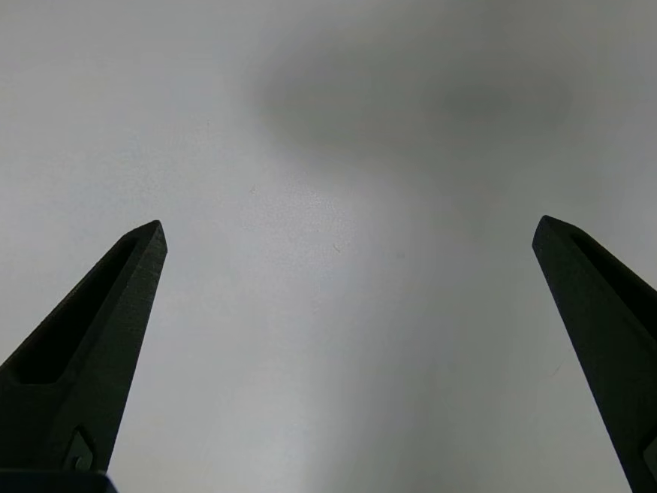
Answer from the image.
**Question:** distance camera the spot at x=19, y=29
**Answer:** The depth is 197 mm.

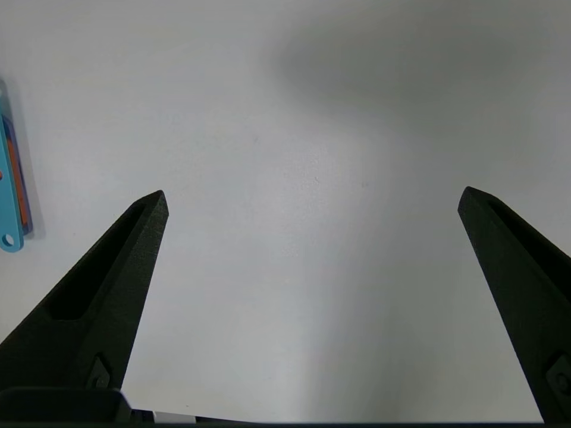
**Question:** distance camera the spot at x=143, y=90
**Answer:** The depth is 239 mm.

